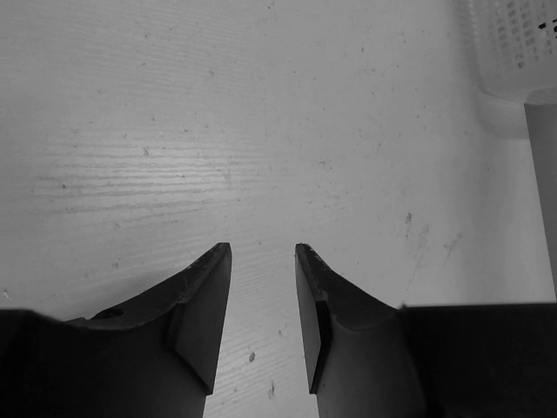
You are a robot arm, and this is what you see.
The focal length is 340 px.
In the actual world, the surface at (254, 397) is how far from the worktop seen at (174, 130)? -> 0.167 m
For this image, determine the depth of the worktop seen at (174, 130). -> 0.192 m
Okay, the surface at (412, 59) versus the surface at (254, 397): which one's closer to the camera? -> The surface at (254, 397)
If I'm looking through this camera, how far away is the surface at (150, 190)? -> 0.181 m
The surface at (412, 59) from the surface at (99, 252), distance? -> 0.347 m
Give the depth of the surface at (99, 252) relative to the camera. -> 0.164 m
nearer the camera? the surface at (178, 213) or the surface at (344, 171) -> The surface at (178, 213)
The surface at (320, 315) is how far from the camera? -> 0.076 m
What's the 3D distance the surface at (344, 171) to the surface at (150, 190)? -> 0.155 m
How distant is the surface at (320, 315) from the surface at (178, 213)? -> 0.132 m
